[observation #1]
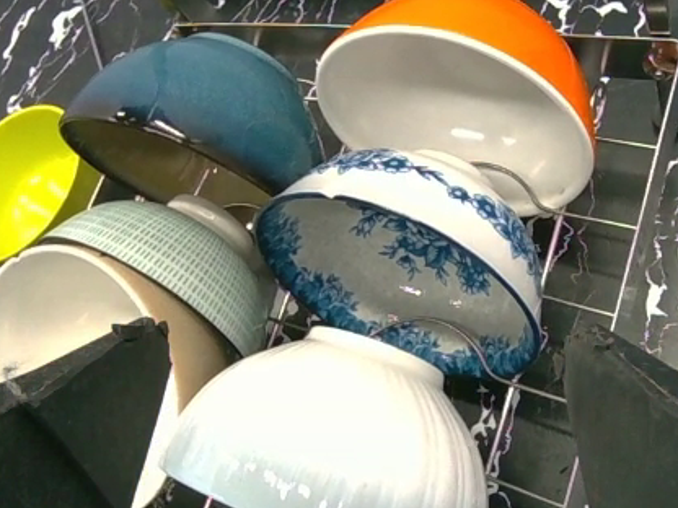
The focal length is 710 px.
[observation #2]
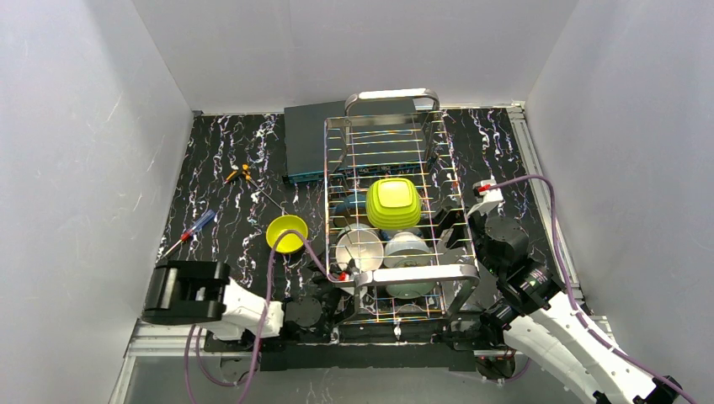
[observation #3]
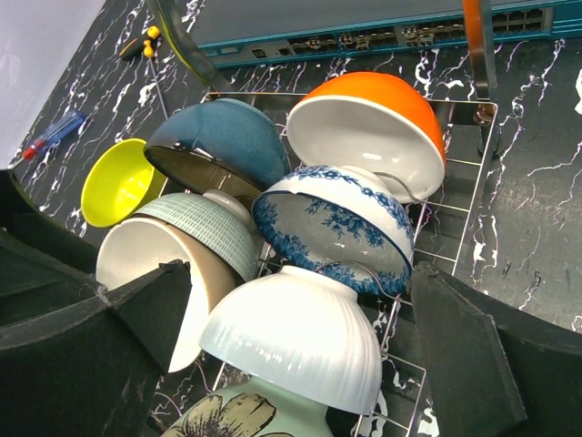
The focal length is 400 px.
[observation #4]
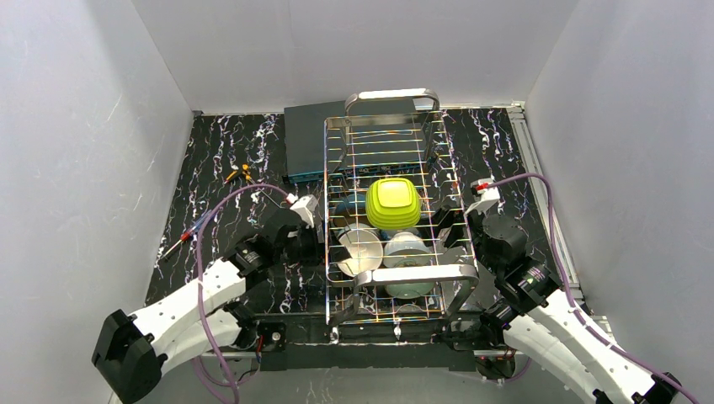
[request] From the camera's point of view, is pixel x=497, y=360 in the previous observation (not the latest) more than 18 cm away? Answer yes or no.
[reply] no
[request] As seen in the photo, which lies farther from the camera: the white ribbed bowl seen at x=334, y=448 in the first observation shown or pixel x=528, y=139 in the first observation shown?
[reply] pixel x=528, y=139 in the first observation shown
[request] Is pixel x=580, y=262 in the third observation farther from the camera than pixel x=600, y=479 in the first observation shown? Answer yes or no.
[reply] yes
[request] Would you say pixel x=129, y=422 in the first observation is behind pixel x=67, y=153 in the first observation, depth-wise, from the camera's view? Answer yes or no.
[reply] no
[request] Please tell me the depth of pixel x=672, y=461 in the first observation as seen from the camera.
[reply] 8.9 cm
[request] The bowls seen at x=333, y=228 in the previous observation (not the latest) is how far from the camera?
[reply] 32.1 cm
